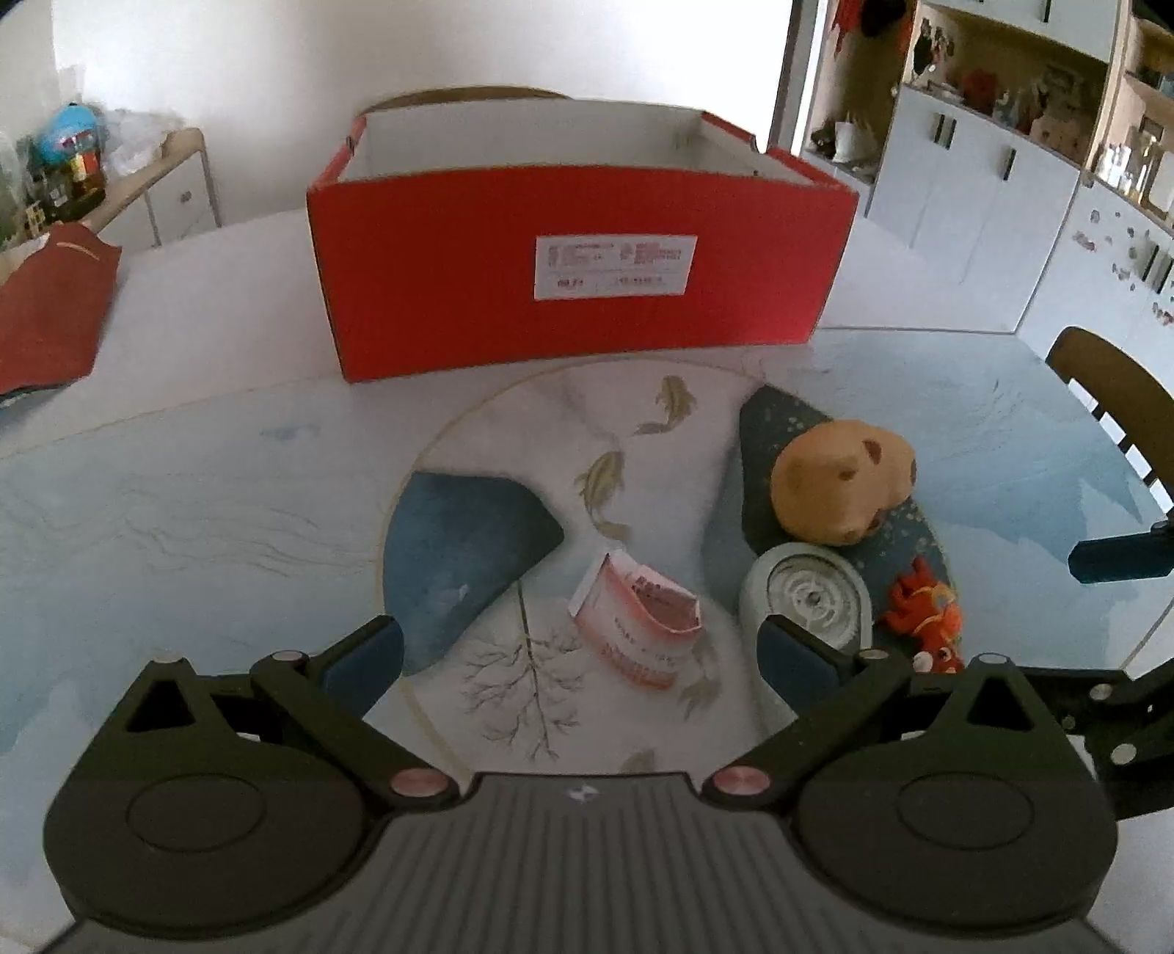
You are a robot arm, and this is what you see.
Operator: If the pink-and-white packet at column 638, row 623 tows the tan plush animal behind it, which way is the pair heading in the image, left or right?
A. right
B. left
Robot: B.
Operator: A point one quarter of the way from the pink-and-white packet at column 638, row 623 toward the red dragon keychain lies on which side of the pink-and-white packet at column 638, row 623, right or left?
A. right
B. left
Robot: A.
Operator: Measuring sideways from the tan plush animal, which edge of the frame, right or left, could a ruler reach only in the longest distance?
A. right
B. left
Robot: B.
Operator: Pulling the red dragon keychain to centre it in the picture: is the leading edge its left or right side?
A. right
B. left
Robot: B.
